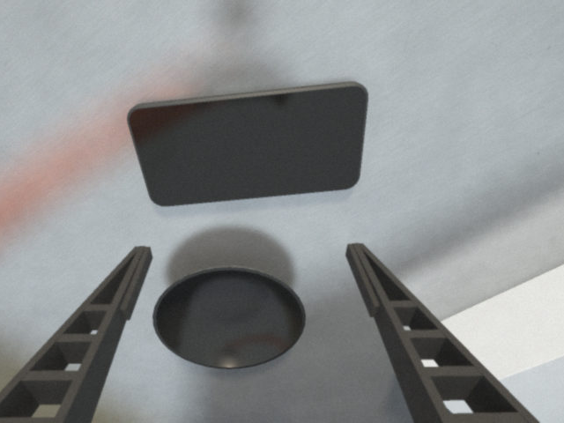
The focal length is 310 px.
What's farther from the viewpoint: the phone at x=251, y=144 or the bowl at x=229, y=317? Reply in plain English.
I think the bowl.
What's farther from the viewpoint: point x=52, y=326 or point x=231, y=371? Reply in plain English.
I think point x=231, y=371.
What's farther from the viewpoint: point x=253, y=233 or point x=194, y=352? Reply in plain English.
I think point x=194, y=352.
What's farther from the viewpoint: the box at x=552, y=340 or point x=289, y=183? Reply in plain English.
I think the box at x=552, y=340.
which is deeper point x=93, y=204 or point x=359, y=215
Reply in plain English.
Point x=359, y=215 is further away.
